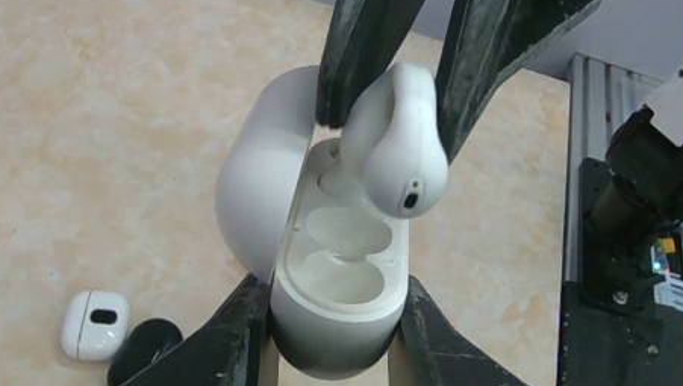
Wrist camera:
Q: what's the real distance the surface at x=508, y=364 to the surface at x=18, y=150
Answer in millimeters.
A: 468 mm
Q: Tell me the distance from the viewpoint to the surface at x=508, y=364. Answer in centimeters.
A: 53.5 cm
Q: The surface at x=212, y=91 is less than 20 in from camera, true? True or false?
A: false
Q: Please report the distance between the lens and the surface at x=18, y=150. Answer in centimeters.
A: 58.8 cm
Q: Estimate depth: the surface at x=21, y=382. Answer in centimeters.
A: 44.8 cm
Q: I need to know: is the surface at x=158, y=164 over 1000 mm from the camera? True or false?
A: false
